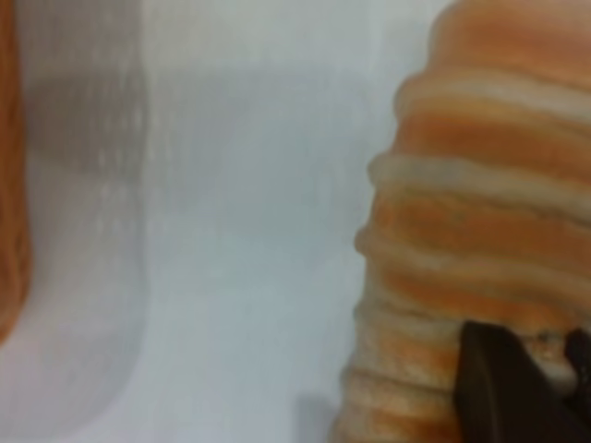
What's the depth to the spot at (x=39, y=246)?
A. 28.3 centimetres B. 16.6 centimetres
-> B. 16.6 centimetres
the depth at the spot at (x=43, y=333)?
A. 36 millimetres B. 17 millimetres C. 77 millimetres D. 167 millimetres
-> D. 167 millimetres
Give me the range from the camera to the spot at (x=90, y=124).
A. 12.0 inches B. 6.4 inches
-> B. 6.4 inches
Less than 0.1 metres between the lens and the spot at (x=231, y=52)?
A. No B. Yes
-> A. No
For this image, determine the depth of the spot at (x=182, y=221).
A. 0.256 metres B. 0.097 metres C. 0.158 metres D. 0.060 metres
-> C. 0.158 metres
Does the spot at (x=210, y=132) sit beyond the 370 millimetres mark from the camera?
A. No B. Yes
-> A. No
